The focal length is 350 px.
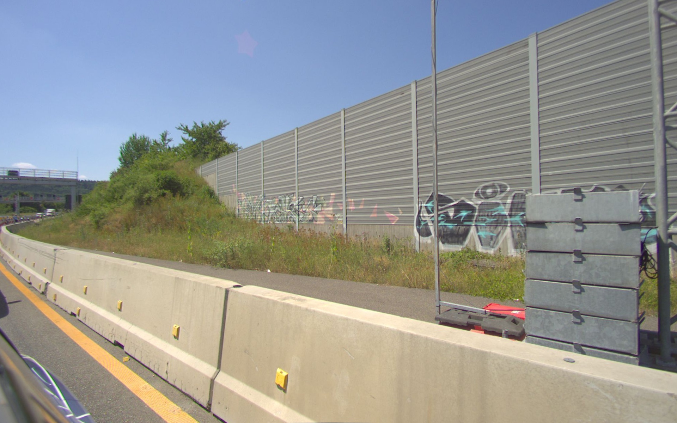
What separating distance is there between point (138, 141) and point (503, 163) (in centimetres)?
5876

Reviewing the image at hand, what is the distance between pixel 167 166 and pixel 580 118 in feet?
103

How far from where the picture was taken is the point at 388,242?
39.0 ft

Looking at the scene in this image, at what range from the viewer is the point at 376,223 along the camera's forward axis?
46.1 feet

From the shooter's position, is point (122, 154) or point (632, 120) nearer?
point (632, 120)

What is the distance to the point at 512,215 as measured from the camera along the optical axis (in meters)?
9.84

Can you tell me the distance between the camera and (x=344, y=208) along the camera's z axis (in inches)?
612

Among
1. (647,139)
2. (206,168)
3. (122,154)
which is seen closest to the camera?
(647,139)

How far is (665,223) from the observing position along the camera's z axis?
2.66 metres

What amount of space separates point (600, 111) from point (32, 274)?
1338cm

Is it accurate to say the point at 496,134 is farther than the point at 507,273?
Yes

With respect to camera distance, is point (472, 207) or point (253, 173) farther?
point (253, 173)

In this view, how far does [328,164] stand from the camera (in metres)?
16.5

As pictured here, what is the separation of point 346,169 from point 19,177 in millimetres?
50025

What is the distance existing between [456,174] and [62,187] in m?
54.4

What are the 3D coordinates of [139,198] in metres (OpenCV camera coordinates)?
(-13.54, -0.77, 24.60)

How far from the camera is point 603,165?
8.05 m

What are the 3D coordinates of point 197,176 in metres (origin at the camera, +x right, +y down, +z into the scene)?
(-11.87, -2.92, 30.78)

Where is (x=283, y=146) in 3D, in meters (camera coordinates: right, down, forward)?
(-2.79, -3.51, 19.85)

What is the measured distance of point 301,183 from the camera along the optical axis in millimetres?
18449

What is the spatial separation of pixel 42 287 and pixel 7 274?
14.0 ft

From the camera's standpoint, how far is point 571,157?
8.61 m

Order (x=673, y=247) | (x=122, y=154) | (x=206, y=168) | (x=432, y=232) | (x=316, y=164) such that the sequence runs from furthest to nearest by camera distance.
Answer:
(x=122, y=154), (x=206, y=168), (x=316, y=164), (x=432, y=232), (x=673, y=247)
